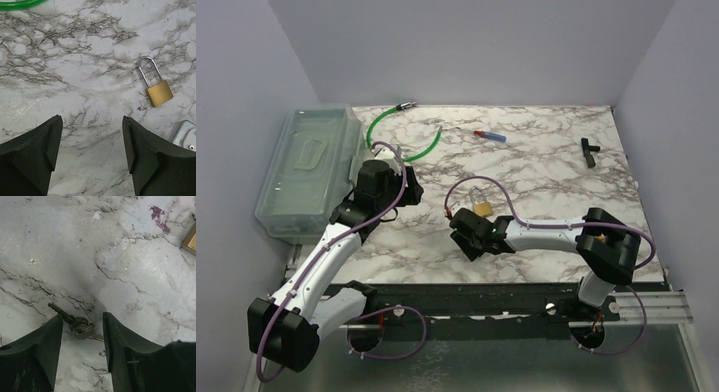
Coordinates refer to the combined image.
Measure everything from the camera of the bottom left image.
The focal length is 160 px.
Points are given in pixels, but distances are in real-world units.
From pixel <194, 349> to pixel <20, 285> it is 5.4 inches.
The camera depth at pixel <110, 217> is 4.9 inches.
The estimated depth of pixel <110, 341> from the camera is 4.3 inches.
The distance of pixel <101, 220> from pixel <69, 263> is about 1.7 inches.
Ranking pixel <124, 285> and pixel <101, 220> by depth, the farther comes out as pixel <124, 285>.
